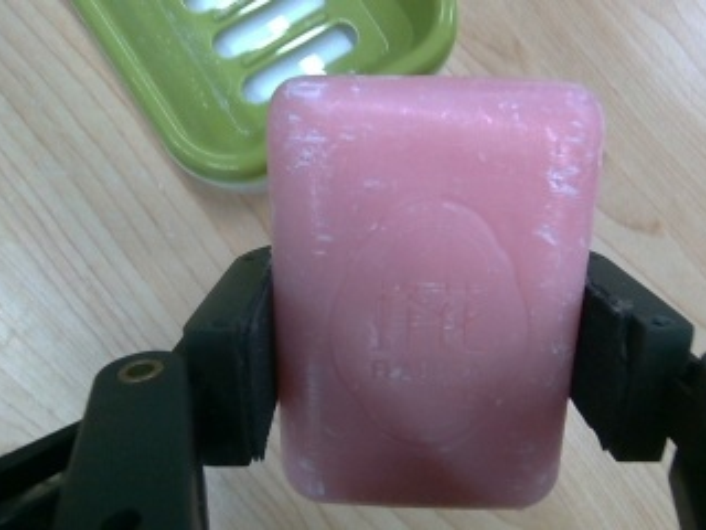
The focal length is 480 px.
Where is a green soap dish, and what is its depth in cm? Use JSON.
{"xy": [204, 54], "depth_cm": 14.9}
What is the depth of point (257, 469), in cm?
16.5
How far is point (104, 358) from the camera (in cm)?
16.2
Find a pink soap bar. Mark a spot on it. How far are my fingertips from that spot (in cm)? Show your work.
Where the fingertips would meet: pixel (427, 292), depth ~ 11.2 cm
Pink soap bar: pixel (433, 171), depth ~ 7.0 cm
Ahead = object depth - fingertip depth = 7.0 - 11.2 = -4.2 cm
Right of the fingertips ~ -0.2 cm
Down from the fingertips ~ -2.0 cm
Total distance = sqrt(ahead**2 + right**2 + down**2) = sqrt((-4.2)**2 + (-0.2)**2 + (-2.0)**2) = 4.7 cm
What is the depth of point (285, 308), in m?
0.08
